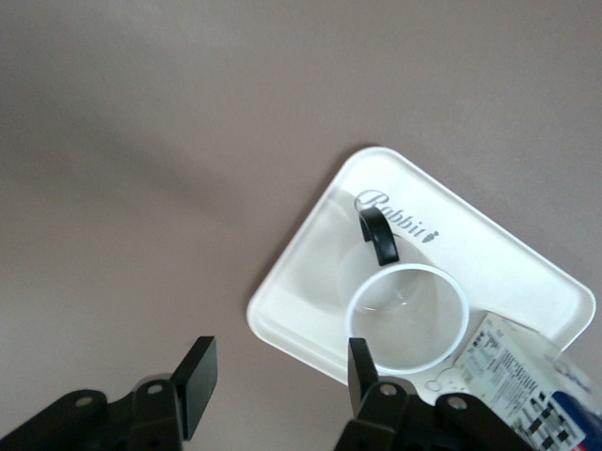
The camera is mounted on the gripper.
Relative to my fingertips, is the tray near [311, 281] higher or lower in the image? higher
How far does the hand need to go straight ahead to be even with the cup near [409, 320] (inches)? 6.9 inches
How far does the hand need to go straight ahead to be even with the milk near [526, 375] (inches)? 5.1 inches
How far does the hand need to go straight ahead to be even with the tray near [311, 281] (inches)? 7.5 inches
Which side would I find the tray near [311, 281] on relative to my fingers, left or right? right
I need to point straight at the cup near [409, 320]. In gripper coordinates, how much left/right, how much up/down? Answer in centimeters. 10.9 centimeters to the right / 3.9 centimeters down
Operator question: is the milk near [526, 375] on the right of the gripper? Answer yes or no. yes
